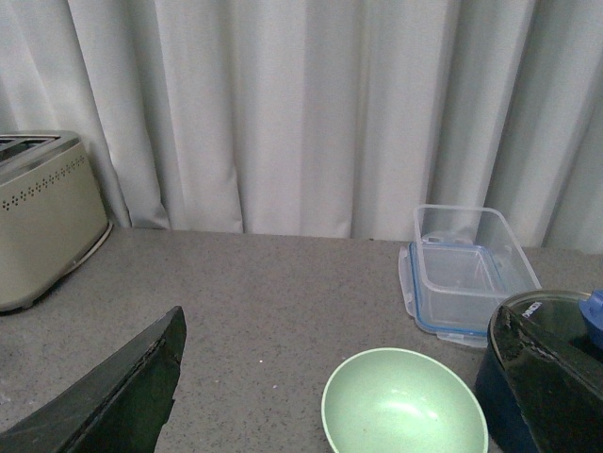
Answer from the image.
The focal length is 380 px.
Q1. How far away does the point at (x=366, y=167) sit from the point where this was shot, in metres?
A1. 0.585m

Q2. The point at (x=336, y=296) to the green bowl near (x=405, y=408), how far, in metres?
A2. 0.181m

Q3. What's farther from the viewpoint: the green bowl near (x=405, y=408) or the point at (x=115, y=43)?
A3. the point at (x=115, y=43)

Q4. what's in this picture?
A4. A wrist-camera view of a grey tabletop in front of pale curtains, with a toaster-like appliance on the left and a pale green bowl, a clear plastic container and a dark round container toward the right.

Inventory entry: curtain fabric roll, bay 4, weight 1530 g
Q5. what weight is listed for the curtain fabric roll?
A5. The listed weight is 1530 g.

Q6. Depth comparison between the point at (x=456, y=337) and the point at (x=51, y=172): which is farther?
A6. the point at (x=51, y=172)

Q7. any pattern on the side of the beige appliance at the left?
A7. Yes, there are rows of small dark holes or dots along its upper side.

